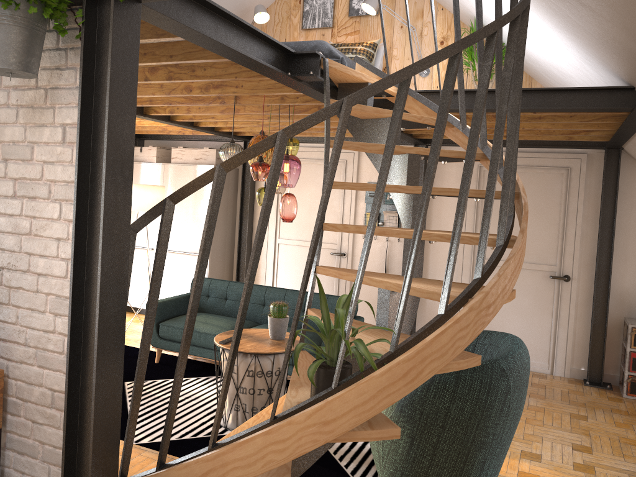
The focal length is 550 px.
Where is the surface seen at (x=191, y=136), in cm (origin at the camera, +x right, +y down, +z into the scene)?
(-171, -106, 743)

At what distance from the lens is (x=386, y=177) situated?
1986 millimetres

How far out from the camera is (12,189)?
2.15m

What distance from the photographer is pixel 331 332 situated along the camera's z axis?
2.08 metres

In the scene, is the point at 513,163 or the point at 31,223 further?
the point at 513,163

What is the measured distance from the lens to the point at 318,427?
1.91 metres

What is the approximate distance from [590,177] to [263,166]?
11.6 ft

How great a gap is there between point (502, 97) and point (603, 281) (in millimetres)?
3918

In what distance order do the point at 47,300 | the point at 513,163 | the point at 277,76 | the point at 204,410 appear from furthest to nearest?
the point at 204,410
the point at 277,76
the point at 513,163
the point at 47,300

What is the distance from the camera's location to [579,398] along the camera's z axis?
5.06 m

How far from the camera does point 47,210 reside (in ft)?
6.82

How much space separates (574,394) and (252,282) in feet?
14.3

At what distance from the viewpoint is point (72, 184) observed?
2.03 metres

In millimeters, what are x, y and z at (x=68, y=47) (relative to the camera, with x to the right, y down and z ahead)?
(-920, -619, 2031)

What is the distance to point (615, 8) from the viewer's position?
254cm

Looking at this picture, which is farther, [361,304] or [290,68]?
[361,304]

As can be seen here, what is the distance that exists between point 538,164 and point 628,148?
2.76 feet

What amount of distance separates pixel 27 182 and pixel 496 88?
241cm

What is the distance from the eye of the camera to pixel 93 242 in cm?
194

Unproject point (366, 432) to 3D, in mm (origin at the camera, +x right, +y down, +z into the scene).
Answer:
(175, 778, 1970)

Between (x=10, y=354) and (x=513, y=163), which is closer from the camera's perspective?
(x=10, y=354)

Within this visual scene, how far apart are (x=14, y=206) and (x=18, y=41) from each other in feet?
2.15

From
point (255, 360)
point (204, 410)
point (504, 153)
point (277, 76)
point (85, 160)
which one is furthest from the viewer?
point (504, 153)
